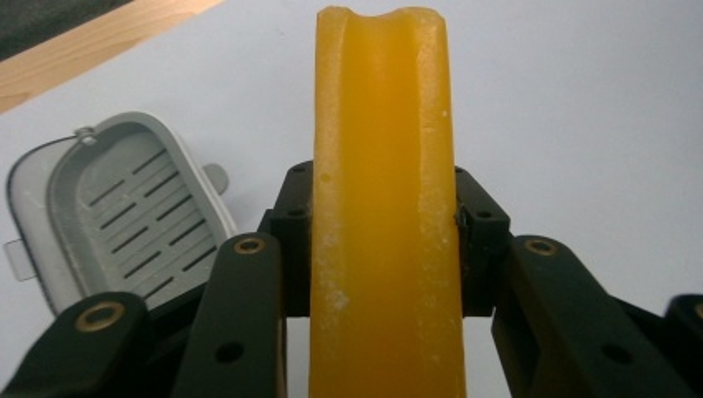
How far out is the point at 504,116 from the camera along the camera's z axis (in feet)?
0.880

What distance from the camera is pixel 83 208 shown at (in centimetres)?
20.4

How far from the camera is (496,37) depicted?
0.289 meters

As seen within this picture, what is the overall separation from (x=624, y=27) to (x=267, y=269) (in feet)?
1.211

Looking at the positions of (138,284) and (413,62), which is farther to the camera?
(138,284)

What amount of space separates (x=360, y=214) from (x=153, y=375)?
0.160 ft

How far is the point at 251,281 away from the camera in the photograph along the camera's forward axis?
0.216 ft

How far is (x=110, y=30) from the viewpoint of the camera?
0.936ft

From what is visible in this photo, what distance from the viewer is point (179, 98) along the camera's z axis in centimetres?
25.9

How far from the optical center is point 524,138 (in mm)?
264

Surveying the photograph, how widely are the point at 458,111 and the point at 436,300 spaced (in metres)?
0.218

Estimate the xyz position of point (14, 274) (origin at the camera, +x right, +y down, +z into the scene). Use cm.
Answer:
(-20.5, 4.6, 21.7)

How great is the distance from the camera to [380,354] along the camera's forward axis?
0.074 metres

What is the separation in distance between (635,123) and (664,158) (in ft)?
0.105

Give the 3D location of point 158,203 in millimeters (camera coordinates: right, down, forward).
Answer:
(-110, 2, 203)

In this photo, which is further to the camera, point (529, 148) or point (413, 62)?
point (529, 148)

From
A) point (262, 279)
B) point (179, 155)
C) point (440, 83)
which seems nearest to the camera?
point (262, 279)

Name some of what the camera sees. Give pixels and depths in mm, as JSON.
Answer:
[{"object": "bar", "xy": [382, 206], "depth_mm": 81}, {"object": "grey slotted dish", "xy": [125, 213], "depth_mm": 205}]
